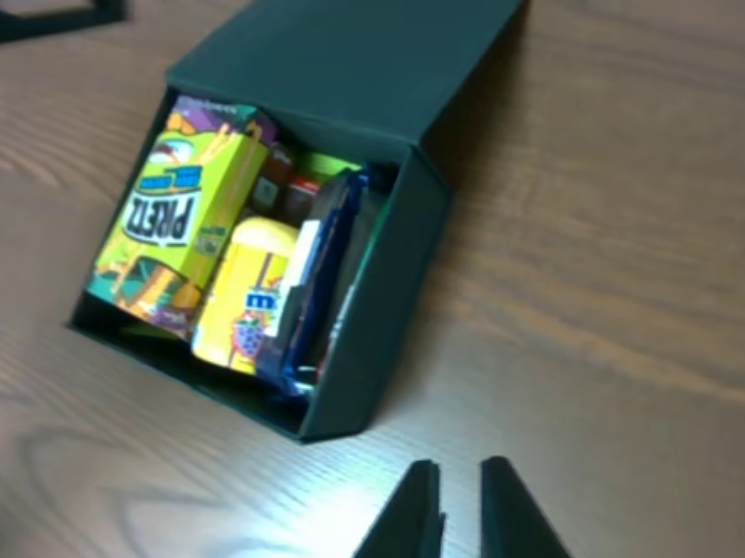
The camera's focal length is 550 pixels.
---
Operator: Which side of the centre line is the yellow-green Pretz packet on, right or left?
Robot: left
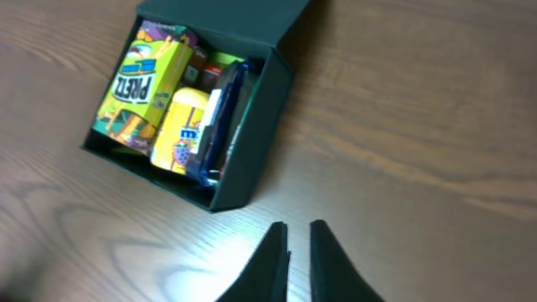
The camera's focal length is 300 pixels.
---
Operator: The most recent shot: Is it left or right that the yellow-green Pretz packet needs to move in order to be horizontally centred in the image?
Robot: right
